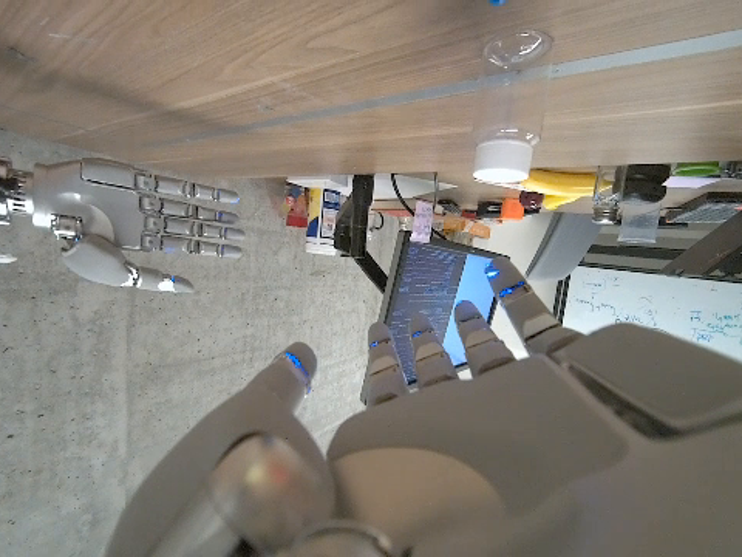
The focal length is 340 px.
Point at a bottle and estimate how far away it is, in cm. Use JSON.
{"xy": [515, 61], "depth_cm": 23.1}
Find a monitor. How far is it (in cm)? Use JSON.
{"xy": [436, 268], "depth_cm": 81.5}
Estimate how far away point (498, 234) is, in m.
2.138
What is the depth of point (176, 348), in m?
1.019
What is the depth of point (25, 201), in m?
0.324
